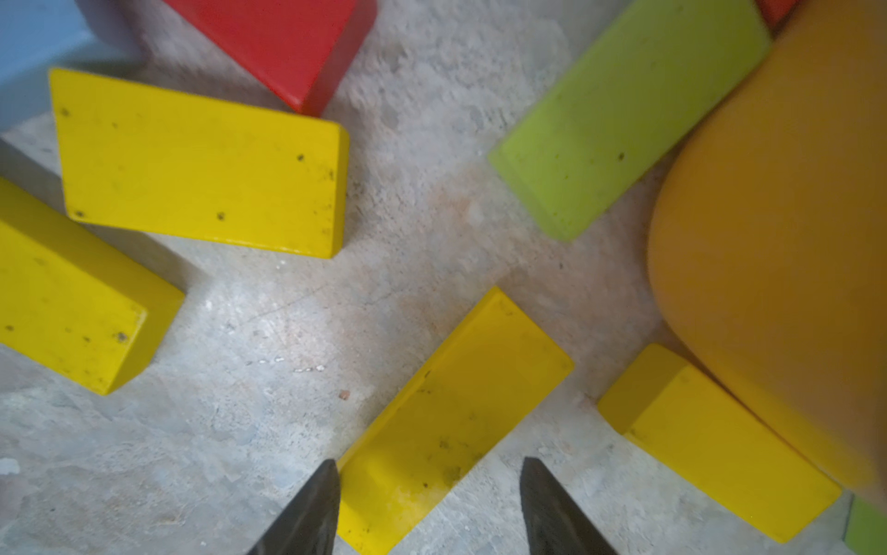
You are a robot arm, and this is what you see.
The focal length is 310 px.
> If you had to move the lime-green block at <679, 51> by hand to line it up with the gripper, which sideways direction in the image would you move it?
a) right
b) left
b
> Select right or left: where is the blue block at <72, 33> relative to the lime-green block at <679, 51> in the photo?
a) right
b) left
b
